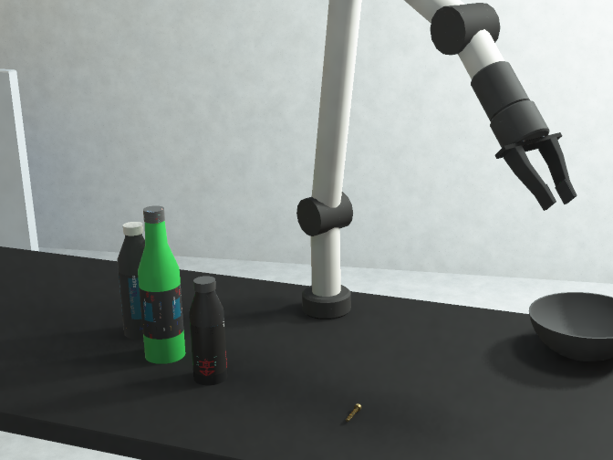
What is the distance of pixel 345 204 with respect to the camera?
1.490 metres

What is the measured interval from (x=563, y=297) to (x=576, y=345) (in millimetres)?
153

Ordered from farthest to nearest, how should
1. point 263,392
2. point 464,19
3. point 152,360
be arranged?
point 152,360
point 263,392
point 464,19

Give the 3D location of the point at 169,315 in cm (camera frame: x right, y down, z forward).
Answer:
(-20.0, 12.4, 136.8)

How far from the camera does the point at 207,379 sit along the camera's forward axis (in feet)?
4.323

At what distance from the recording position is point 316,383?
1.316 meters

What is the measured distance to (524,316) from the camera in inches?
59.58

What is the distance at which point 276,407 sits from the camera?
1.256 m

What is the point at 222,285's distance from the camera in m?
1.675

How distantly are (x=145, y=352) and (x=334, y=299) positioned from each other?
31.4cm

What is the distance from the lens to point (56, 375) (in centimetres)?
136.3

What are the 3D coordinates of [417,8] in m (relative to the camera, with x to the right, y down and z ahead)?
(0.147, -0.294, 1.232)

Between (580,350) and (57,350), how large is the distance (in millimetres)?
782

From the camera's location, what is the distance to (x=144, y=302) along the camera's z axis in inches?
53.74

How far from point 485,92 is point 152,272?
21.06 inches

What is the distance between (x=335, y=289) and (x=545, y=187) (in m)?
0.498

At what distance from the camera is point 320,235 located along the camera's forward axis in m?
1.491

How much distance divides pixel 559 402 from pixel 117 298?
78.0 cm

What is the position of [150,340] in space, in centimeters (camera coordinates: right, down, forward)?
(-23.0, 16.3, 138.2)

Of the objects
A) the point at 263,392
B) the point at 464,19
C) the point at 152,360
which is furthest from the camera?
the point at 152,360

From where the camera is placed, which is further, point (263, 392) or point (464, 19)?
point (263, 392)
